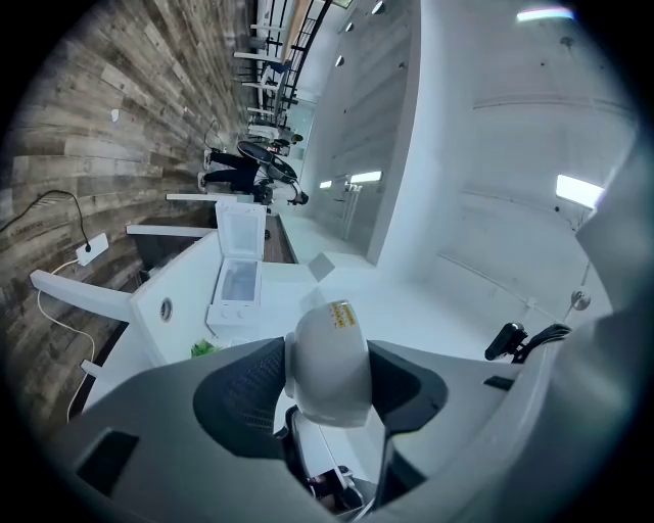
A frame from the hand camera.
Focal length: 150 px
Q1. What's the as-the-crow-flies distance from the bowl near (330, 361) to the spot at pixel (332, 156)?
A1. 6.217 m

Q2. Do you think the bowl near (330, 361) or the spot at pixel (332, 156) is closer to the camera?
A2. The bowl near (330, 361)

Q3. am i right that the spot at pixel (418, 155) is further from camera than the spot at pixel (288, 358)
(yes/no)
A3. Yes

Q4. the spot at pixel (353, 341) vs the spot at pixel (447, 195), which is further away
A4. The spot at pixel (447, 195)

